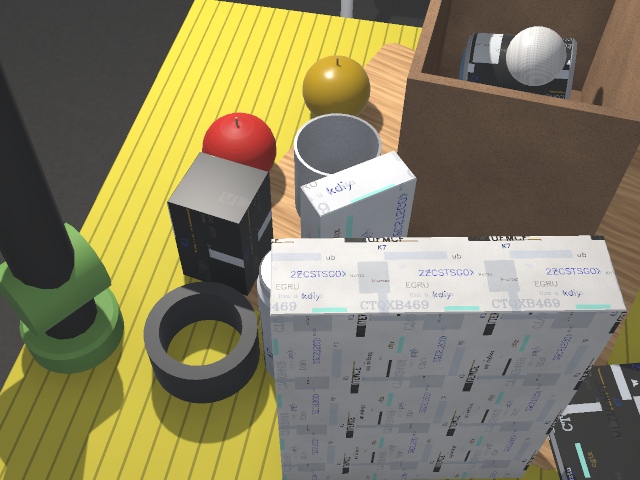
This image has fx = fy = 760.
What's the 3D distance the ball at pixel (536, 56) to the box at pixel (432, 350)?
368 mm

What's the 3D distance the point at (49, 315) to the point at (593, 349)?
432 mm

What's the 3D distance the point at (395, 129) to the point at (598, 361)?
360 mm

